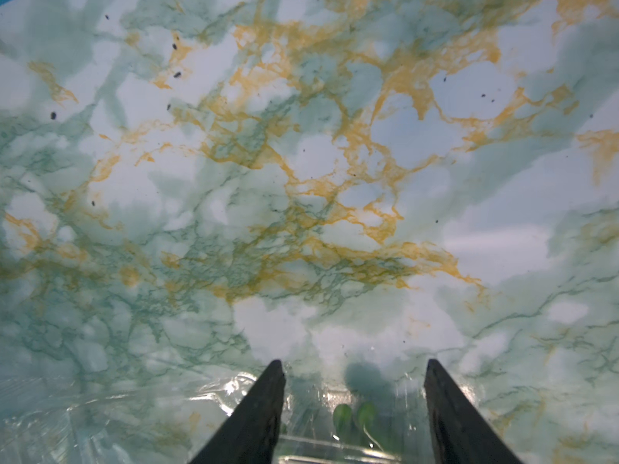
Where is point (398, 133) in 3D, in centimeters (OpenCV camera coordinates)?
(4.6, -4.7, 12.6)

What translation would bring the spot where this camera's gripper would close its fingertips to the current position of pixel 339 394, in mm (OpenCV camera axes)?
(5, 40, 58)

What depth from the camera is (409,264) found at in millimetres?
132

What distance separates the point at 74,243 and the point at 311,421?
189 mm

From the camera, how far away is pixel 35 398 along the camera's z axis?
8.86 inches

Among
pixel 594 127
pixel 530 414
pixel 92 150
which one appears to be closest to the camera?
pixel 594 127

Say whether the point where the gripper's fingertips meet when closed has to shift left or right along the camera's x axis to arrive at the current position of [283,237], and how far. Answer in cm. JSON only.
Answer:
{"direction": "left", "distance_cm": 2.8}

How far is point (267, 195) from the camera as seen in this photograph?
5.93 inches

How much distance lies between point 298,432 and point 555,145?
203mm

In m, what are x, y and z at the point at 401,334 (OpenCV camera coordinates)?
(0.051, 0.053, 0.138)

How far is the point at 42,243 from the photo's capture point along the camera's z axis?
20.3cm

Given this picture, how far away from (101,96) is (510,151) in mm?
232

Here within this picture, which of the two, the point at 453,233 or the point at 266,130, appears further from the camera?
the point at 266,130

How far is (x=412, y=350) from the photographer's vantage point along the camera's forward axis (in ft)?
0.450

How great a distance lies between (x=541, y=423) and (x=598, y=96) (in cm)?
15.3

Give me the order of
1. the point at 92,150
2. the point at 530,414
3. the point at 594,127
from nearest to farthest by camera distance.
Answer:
the point at 594,127, the point at 530,414, the point at 92,150

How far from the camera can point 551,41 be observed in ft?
0.333

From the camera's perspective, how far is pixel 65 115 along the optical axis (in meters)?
0.183

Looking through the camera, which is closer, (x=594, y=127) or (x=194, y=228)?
(x=594, y=127)

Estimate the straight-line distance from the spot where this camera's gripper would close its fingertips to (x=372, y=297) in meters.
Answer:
0.053

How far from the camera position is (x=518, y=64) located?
10.6cm

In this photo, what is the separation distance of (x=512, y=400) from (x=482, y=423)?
0.097 metres

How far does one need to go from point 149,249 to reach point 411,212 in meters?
0.161

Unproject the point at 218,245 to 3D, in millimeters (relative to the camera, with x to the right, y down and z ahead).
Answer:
(-53, 7, 164)

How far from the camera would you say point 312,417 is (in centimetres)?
16.0

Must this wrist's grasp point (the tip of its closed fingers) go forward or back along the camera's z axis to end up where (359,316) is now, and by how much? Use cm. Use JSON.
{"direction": "forward", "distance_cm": 4.9}

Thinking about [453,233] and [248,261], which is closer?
[453,233]
